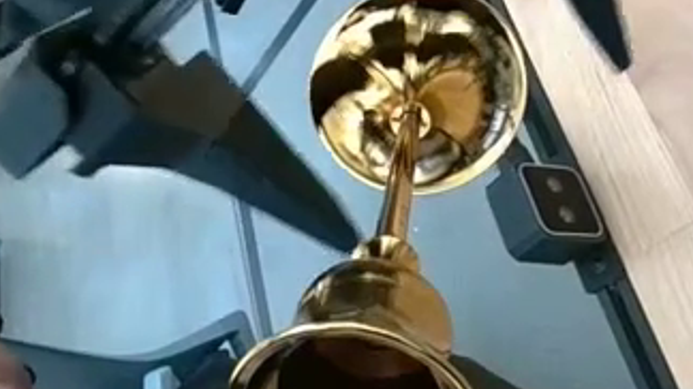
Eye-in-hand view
Input: Estimate how far the surface at [262, 281] lies from the surface at [214, 18] in the physical scene.
Output: 53.2 in
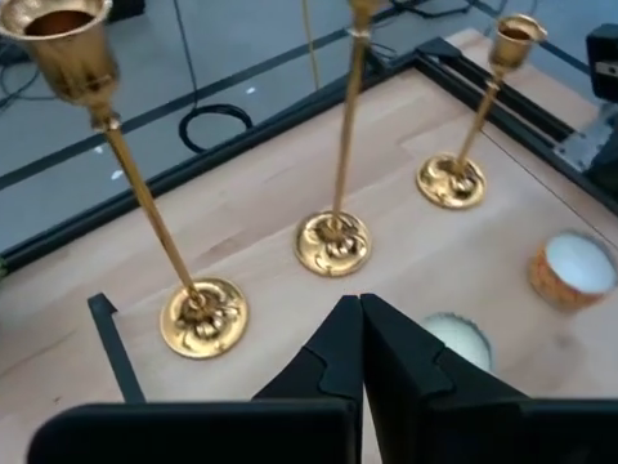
Input: Estimate how far the surface at [558, 143] lies from the surface at [196, 138] in the physical scene.
Output: 58.4 in
